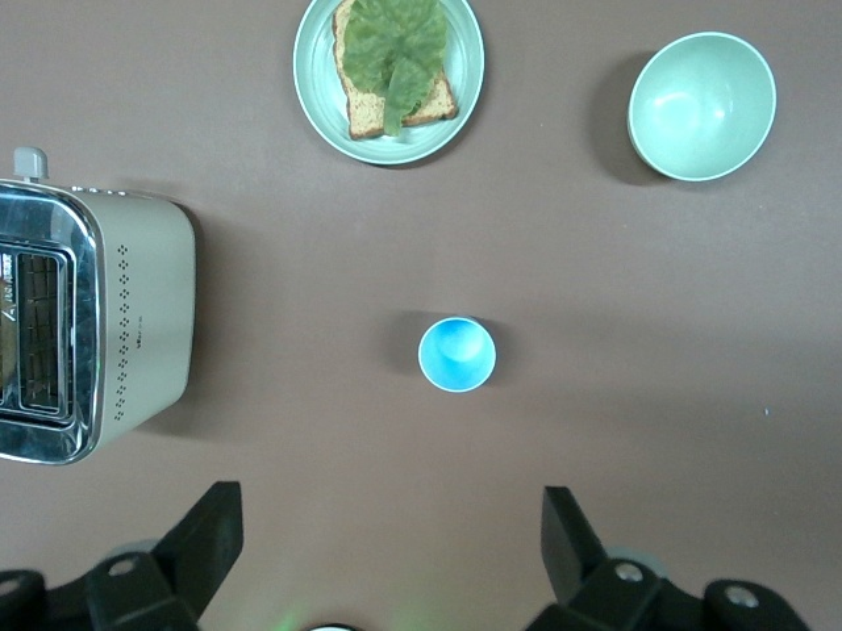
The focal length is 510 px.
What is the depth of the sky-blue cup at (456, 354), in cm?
55.0
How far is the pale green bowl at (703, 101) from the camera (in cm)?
47.5
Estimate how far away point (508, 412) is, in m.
0.608
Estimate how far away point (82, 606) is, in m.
0.099
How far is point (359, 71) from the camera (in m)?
0.524
